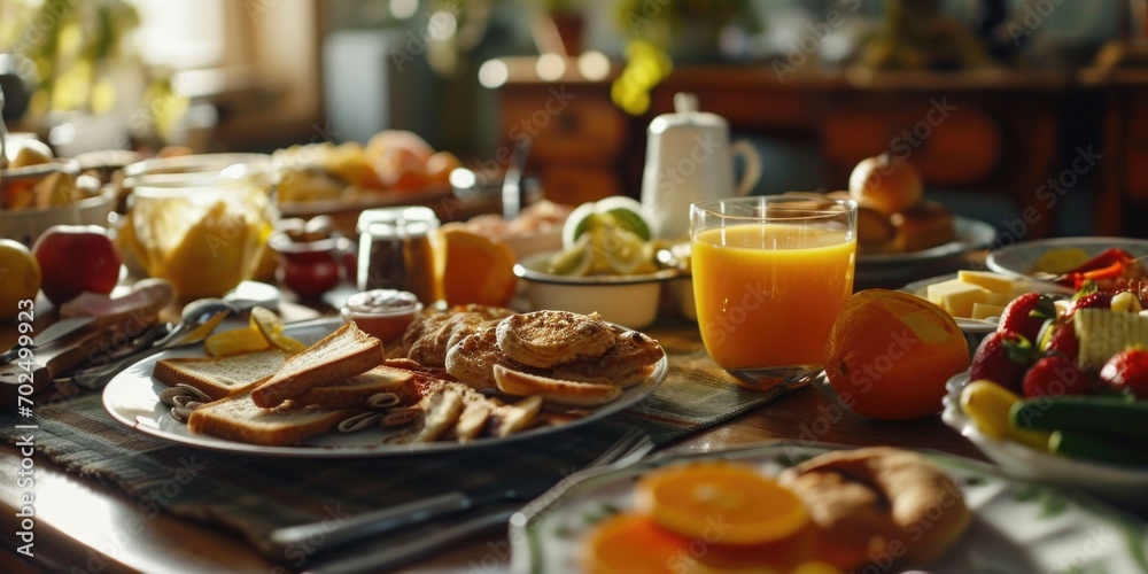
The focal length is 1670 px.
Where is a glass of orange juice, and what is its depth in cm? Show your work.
Pixel: (770, 281)
Opposite edges: (752, 387), (786, 194)
Apparent size = sqrt((786 - 752)^2 + (387 - 194)^2) = 196 px
Actual size: about 10.6 cm
Depth = focal length * actual size / apparent size = 1670 * 10.6 / 196 = 90.3 cm
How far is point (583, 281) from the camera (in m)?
1.031
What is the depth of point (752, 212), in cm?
92.8
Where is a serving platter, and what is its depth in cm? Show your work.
Pixel: (370, 442)
Opposite edges: (103, 405), (645, 396)
Apparent size = sqrt((645 - 103)^2 + (405 - 396)^2) = 542 px
Actual size: about 26.6 cm
Depth = focal length * actual size / apparent size = 1670 * 26.6 / 542 = 82.0 cm
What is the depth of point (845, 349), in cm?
83.2
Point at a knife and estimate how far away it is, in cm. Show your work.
Pixel: (409, 513)
Opposite edges: (273, 543), (556, 481)
Apparent size = sqrt((556 - 273)^2 + (543 - 481)^2) = 290 px
Actual size: about 12.3 cm
Depth = focal length * actual size / apparent size = 1670 * 12.3 / 290 = 70.8 cm
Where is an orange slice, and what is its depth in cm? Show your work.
Pixel: (720, 503)
Opposite edges: (635, 491), (807, 514)
Apparent size = sqrt((807 - 635)^2 + (514 - 491)^2) = 174 px
Actual size: about 6.4 cm
Depth = focal length * actual size / apparent size = 1670 * 6.4 / 174 = 61.4 cm
